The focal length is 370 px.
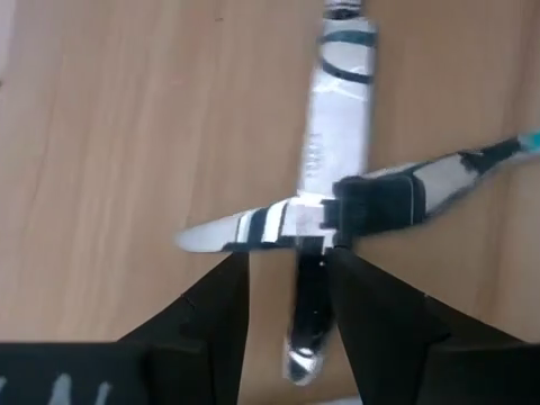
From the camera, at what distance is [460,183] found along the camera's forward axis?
0.11 meters

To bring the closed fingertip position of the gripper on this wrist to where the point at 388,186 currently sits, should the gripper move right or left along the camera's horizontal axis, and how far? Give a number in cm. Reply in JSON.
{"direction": "right", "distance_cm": 3.0}

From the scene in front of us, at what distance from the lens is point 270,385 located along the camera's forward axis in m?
0.12

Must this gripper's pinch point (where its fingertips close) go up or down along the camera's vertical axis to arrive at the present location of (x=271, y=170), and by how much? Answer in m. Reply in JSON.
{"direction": "up", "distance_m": 0.031}

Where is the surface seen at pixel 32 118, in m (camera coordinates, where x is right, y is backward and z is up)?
(-0.097, -0.143, 0.034)

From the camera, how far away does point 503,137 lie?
11.0cm

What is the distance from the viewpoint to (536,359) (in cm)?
3.7

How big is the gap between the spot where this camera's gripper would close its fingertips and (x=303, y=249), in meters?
0.009

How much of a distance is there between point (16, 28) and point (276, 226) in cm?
13.9

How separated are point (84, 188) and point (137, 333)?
0.10 metres

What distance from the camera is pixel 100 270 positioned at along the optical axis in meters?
0.13

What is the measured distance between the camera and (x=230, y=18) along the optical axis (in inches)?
5.11

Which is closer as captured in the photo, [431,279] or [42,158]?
[431,279]

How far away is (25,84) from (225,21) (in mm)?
88

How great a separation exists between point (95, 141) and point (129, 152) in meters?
0.02

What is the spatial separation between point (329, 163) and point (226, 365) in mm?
68

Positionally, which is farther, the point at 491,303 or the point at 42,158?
the point at 42,158

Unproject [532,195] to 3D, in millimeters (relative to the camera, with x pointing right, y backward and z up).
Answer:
(75, -107, 2)

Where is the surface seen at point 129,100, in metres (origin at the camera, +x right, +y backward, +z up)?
(-0.053, -0.135, 0.038)

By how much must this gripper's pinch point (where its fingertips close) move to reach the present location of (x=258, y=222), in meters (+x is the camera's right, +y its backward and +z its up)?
(-0.009, -0.009, 0.014)

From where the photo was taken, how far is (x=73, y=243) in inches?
5.34

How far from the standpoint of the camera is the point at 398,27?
0.387 ft

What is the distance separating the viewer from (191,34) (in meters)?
0.13

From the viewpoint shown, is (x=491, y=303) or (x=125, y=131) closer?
(x=491, y=303)

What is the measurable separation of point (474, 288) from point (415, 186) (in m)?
0.03
